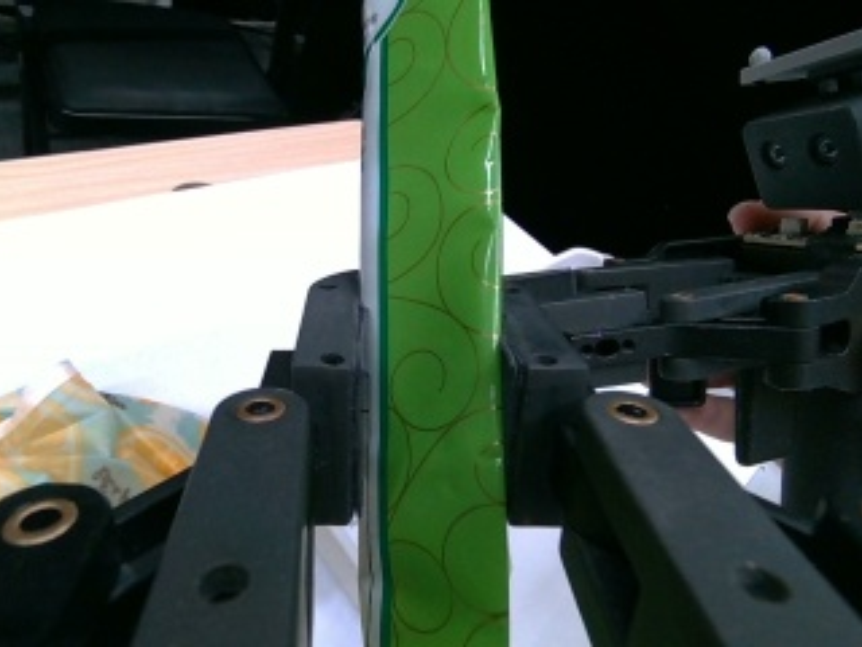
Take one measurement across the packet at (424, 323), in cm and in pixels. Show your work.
True span: about 2.0 cm
Edges: (365, 323), (499, 323)
Apparent span = 499 - 365 = 134 px
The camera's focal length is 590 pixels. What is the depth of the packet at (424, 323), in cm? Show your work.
Distance from the camera = focal length * true span / apparent span = 590 * 2.0 / 134 = 8.8 cm
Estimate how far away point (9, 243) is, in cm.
33.7
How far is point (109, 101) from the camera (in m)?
0.899
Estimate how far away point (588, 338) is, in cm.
15.1
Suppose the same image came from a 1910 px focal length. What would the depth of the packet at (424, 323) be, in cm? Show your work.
Distance from the camera = focal length * true span / apparent span = 1910 * 2.0 / 134 = 28.5 cm
